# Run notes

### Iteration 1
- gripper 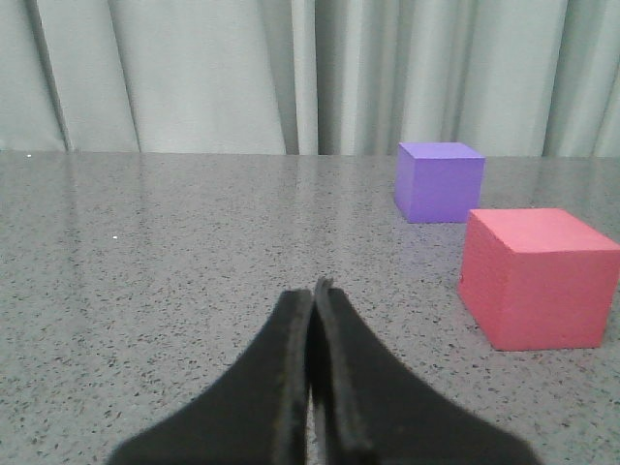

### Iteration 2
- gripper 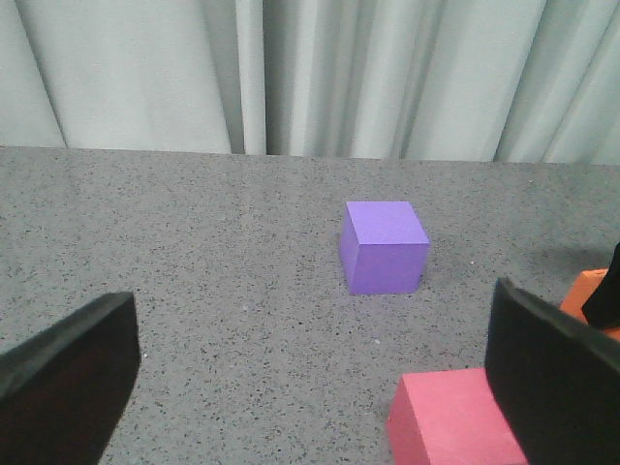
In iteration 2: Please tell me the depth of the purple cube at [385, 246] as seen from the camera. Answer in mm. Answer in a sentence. Seen from the camera, the purple cube at [385, 246] lies at a depth of 390 mm.
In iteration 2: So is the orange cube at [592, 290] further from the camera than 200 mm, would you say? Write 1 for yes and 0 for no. 1
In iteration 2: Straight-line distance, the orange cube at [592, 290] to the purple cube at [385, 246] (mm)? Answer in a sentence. A straight line from the orange cube at [592, 290] to the purple cube at [385, 246] would be 153 mm long.
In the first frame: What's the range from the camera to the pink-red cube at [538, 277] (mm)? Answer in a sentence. The pink-red cube at [538, 277] appears at a camera distance of 239 mm.
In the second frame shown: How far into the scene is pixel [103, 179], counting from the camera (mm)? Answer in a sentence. The depth of pixel [103, 179] is 531 mm.
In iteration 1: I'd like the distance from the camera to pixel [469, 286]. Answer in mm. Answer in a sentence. The depth of pixel [469, 286] is 290 mm.
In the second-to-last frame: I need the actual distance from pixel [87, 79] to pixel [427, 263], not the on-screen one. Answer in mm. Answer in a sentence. A straight line from pixel [87, 79] to pixel [427, 263] would be 487 mm long.
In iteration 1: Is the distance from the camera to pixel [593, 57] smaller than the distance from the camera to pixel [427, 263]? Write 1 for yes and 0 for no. 0
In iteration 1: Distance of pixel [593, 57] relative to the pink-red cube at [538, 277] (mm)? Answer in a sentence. The real-world distance between the pink-red cube at [538, 277] and pixel [593, 57] is approximately 499 mm.
